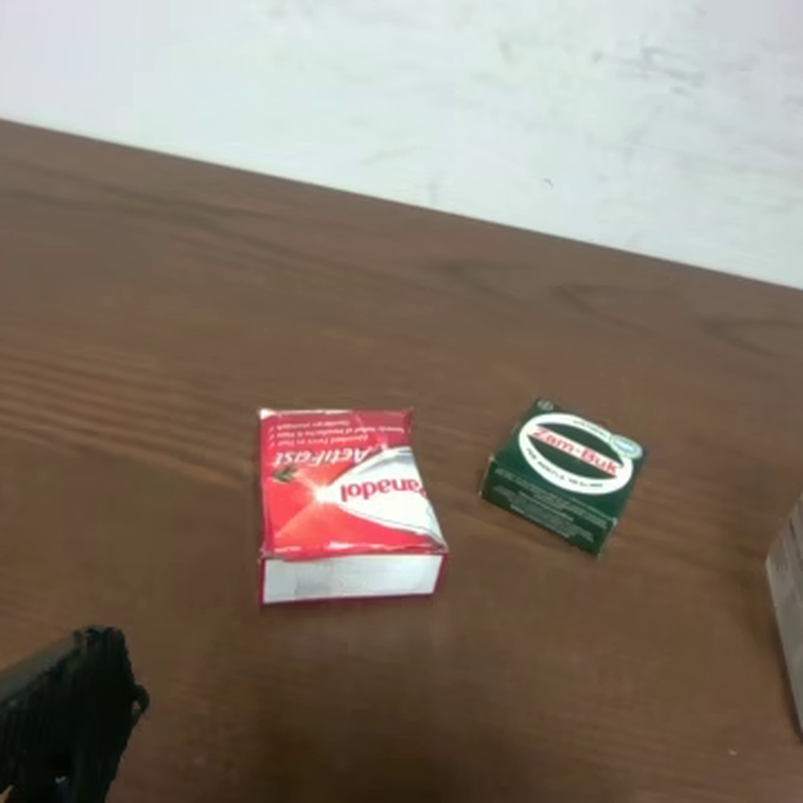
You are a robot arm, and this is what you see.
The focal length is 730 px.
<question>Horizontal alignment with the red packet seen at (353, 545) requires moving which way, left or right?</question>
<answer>Left.</answer>
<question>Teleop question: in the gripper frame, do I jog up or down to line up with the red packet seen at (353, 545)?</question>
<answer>Down.</answer>
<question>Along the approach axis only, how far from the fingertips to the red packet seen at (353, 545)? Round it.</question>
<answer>15 centimetres.</answer>
